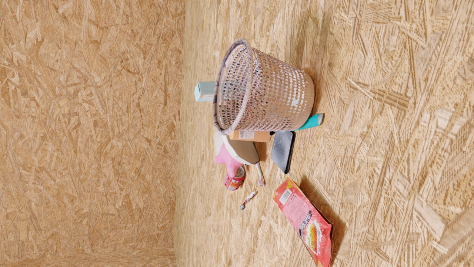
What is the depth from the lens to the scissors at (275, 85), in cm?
98.6
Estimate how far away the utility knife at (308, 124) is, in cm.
85.5
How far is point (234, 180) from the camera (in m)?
1.287
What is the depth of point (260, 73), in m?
1.047
